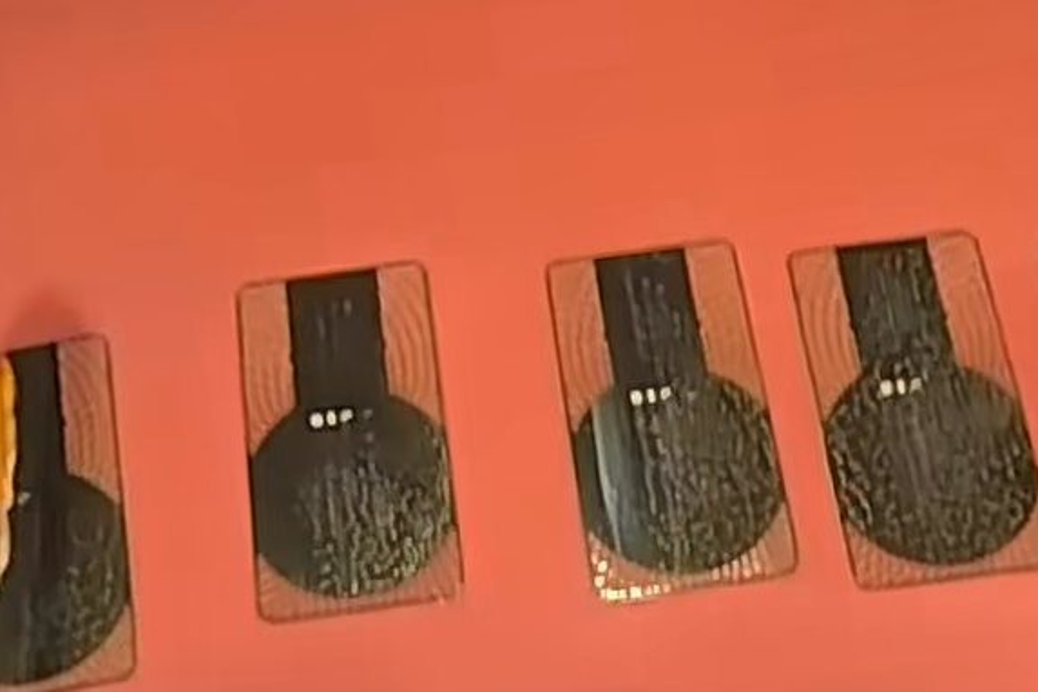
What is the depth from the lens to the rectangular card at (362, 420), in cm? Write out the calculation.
Opposite edges: (321, 272), (362, 611)
Actual size parallel to the image plane ≈ 8.3 cm
Size in the image = sqrt((362 - 321)^2 + (611 - 272)^2) = 341 px
Focal length ≈ 1290 px
Distance = focal length * actual size / size in the image = 1290 * 8.3 / 341 = 31.4 cm
